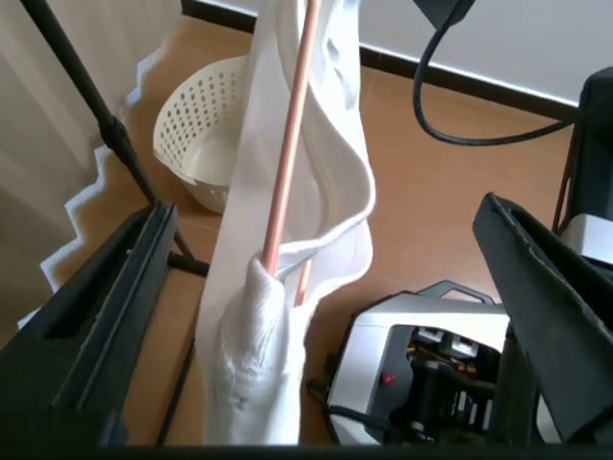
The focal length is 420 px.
Operator: Work out how far the point at (383, 339) is from the camera's viewpoint. Give it in m. Roughly is fine.
Robot: About 1.04m.
Operator: Let me know the depth of the point at (204, 128). Give it in m. Roughly is fine.
Robot: About 1.26m.
Operator: From the camera, how far is the point at (138, 18) (m)? Roughly is fine.
Robot: About 1.18m.
Operator: Which is nearest the camera out of the point at (348, 431) and the point at (119, 65)?
Robot: The point at (348, 431).
